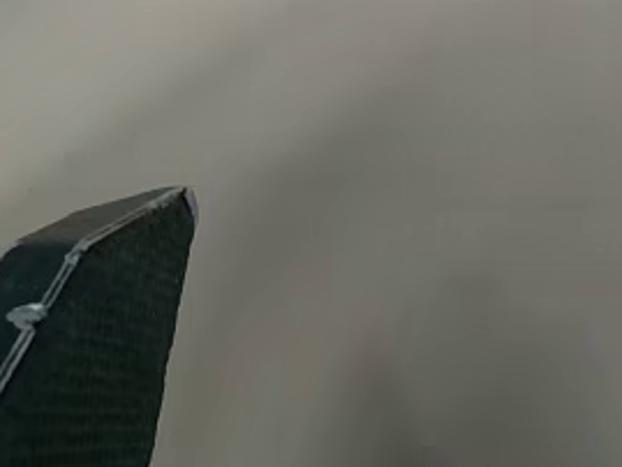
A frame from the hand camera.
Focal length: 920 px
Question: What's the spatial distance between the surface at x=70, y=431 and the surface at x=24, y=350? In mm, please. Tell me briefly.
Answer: 9 mm or so.

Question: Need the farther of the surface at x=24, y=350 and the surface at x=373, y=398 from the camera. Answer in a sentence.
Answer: The surface at x=373, y=398 is further away.

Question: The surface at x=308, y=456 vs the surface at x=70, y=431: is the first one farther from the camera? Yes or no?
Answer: yes

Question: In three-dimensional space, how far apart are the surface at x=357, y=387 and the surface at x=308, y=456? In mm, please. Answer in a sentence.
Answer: I'd say 11 mm.

